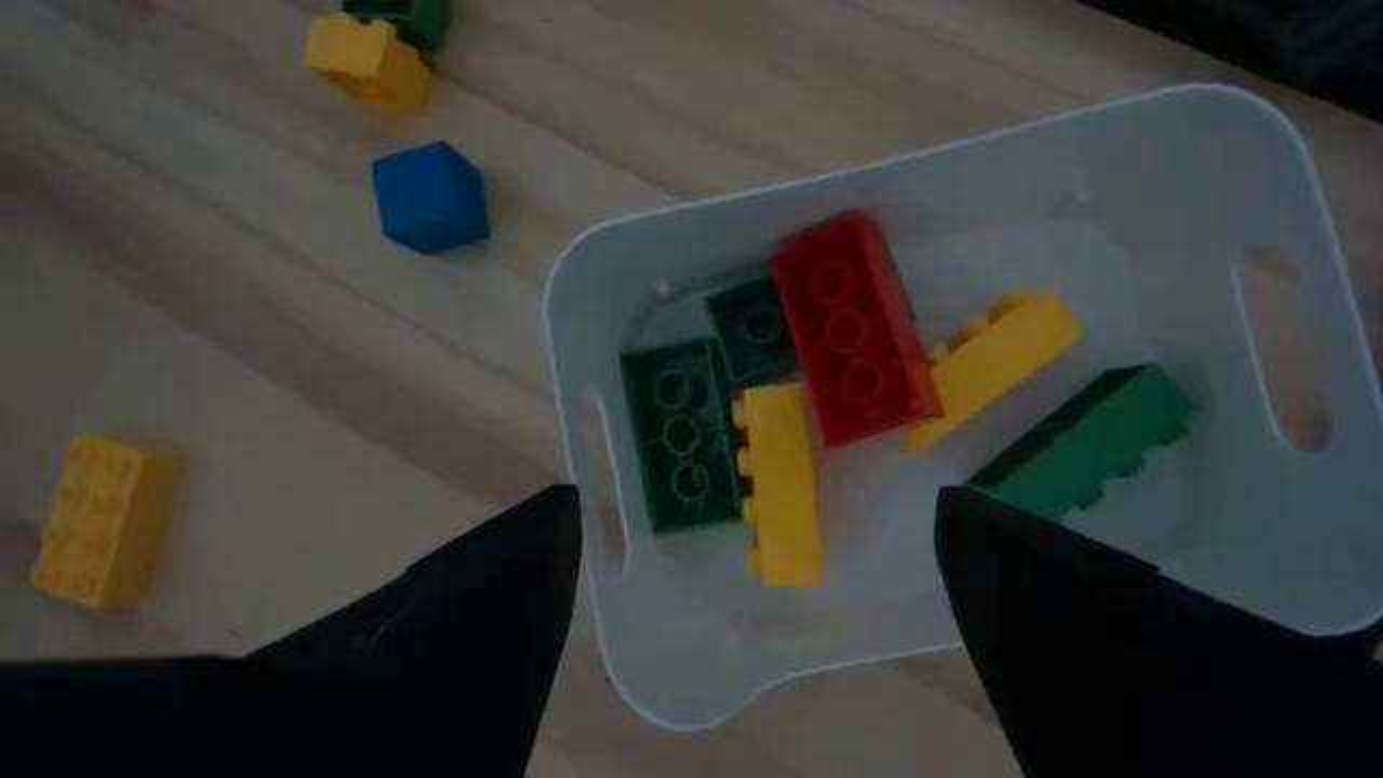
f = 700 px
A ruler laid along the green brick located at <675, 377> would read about 6cm.
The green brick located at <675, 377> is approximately 3cm in width.
